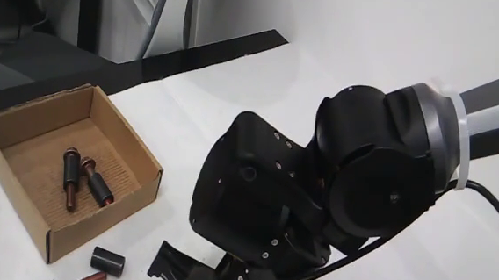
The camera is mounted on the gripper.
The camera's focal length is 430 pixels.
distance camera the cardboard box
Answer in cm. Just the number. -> 42.7
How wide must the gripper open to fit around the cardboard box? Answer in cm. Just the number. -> 14.8
